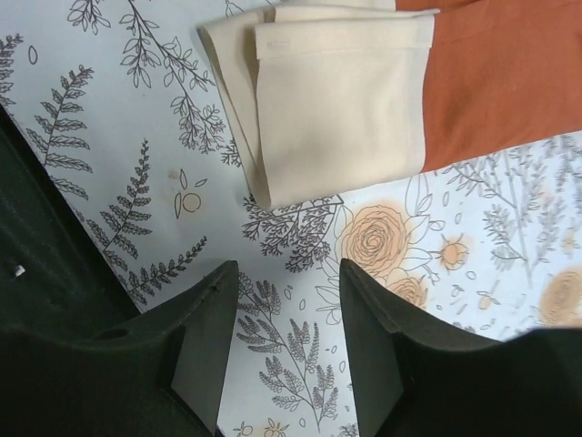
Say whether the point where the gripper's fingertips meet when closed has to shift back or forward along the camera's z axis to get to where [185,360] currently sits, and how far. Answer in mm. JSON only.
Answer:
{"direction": "back", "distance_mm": 72}

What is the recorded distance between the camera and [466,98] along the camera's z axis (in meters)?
0.160

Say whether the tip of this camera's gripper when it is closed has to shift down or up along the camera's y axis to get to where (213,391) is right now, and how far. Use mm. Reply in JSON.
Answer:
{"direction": "down", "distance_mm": 30}

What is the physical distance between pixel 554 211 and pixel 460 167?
8.9 centimetres

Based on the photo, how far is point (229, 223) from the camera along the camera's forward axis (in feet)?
0.487

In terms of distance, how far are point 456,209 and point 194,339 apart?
0.160 meters

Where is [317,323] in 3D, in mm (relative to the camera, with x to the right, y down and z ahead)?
(13, 50, 178)

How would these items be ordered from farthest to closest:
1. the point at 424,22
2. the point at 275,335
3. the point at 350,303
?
the point at 275,335 → the point at 424,22 → the point at 350,303

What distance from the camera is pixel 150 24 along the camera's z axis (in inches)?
4.74

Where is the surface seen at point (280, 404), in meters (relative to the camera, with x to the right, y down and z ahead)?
(-0.006, 0.093, 0.182)

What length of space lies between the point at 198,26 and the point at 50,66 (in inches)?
1.97

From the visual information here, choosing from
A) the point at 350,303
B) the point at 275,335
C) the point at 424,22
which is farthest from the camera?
the point at 275,335

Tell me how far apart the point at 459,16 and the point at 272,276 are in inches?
5.39

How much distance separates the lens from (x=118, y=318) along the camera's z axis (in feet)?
0.463

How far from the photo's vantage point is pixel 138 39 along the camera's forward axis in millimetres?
120

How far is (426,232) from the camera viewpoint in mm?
189

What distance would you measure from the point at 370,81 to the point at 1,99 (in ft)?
0.422

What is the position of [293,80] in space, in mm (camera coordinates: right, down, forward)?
(1, -54, 136)

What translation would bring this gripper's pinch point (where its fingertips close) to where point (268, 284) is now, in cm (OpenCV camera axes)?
(-0.9, 0.9, 1.3)

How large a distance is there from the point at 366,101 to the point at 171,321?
0.112 meters

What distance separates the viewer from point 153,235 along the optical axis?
0.454 ft

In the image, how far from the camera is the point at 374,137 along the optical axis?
149 mm

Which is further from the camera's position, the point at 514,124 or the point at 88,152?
the point at 514,124

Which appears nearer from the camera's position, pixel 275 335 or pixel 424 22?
pixel 424 22

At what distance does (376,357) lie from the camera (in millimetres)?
84

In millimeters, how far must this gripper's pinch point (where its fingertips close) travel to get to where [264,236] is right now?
18

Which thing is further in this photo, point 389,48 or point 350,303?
point 389,48
